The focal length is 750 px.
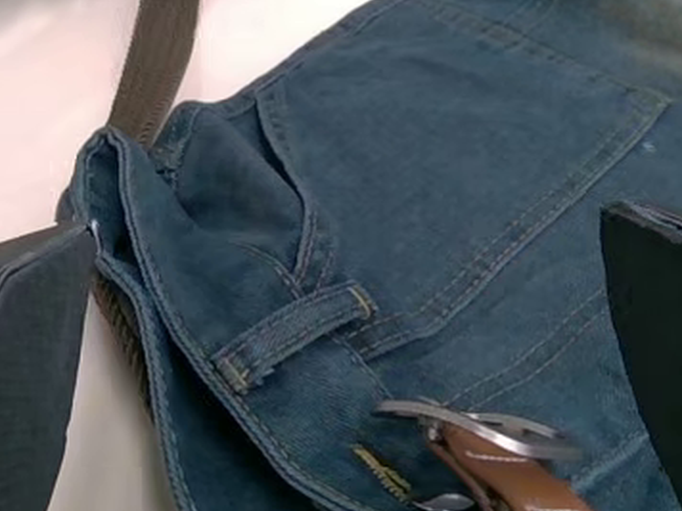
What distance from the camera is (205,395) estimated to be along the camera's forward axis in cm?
21.1

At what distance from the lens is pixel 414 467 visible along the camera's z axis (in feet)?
0.649

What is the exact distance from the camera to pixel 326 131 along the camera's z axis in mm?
315

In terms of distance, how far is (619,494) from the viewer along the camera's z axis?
200mm

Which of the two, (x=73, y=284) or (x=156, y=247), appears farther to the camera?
(x=156, y=247)

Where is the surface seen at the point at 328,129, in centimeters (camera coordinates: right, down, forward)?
(-0.5, -5.5, 31.6)

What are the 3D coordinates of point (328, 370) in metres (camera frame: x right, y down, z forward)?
(-0.004, 0.033, 0.220)

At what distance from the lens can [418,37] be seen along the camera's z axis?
0.361 meters

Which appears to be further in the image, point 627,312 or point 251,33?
point 251,33

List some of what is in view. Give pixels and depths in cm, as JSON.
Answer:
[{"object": "metal buckle", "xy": [474, 425], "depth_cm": 18.2}]

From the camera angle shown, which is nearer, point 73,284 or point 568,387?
point 73,284

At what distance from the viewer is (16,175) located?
12.55 inches

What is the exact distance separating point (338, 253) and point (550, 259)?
76mm

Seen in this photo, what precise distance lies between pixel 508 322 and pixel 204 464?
109 mm

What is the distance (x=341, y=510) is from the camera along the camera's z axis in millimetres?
181

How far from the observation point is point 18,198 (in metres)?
0.309

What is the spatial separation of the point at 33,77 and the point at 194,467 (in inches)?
9.98

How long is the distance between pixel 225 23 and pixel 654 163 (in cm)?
22.7
